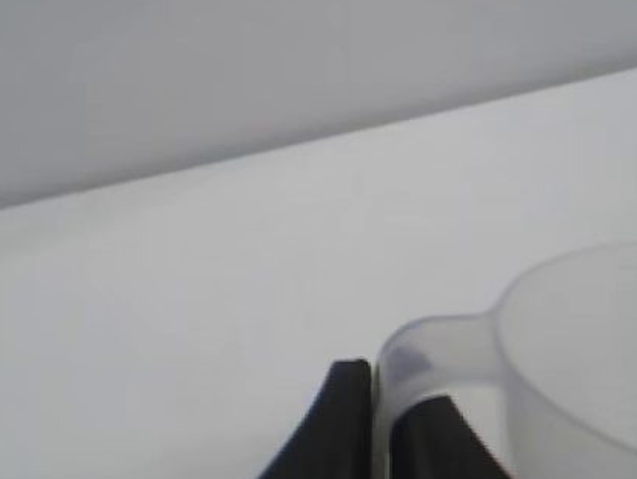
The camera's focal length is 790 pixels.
[request] Of point [194, 87] and point [385, 468], which has the smaller depth?
[reply] point [385, 468]
[request] Of point [626, 125] and point [290, 416], which has the smaller depth?
[reply] point [290, 416]
[request] Of point [322, 13] and point [414, 276], which has the smaller depth?
[reply] point [414, 276]
[request] Is point [310, 168] more than 80 centimeters from where the picture was taken? True or false?
[reply] false
